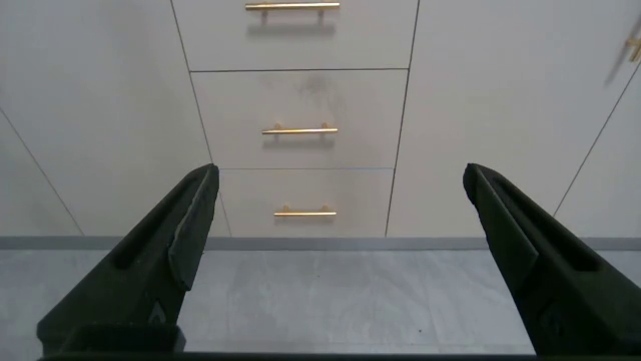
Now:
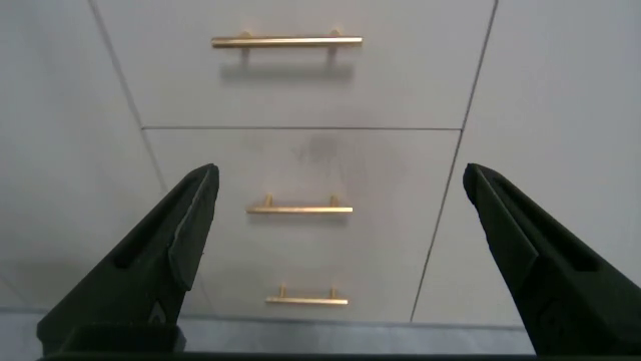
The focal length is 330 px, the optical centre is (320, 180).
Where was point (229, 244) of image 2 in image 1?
[247, 168]
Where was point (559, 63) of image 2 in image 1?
[464, 20]
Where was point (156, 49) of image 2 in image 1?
[207, 13]
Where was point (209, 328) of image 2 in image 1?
[226, 253]
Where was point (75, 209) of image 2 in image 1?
[132, 141]
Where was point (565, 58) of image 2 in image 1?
[468, 16]
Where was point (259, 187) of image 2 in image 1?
[271, 117]
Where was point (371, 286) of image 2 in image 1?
[354, 204]
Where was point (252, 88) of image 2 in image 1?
[269, 40]
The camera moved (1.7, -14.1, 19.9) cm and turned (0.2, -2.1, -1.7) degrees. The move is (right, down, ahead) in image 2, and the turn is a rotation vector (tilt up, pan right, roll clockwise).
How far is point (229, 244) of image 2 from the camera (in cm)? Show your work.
In image 1: (247, 168)
Lens distortion: small
With the camera's turn undone = (247, 168) rotated by (-0.2, 2.1, 1.7) degrees = (260, 167)
Disparity in y = 167 - 244 = -77 px
Pixels from centre = 167 - 180 = -13 px
Depth = (focal length * move down - pixels from centre * move ahead) / disparity = (330 * (-14.1) - (-13) * 19.9) / (-77) = (-4653 - (-258.7)) / (-77) = -4394.3 / (-77) = 57.1 cm
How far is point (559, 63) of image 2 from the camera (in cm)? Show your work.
In image 1: (464, 20)
Lens distortion: small
With the camera's turn undone = (464, 20) rotated by (-0.2, 2.1, 1.7) degrees = (483, 23)
Disparity in x = 483 - 559 = -76 px
Pixels from centre = 483 - 320 = 163 px
Depth = (focal length * move right - pixels from centre * move ahead) / disparity = (330 * 1.7 - 163 * 19.9) / (-76) = (561 - 3243.7) / (-76) = -2682.7 / (-76) = 35.3 cm
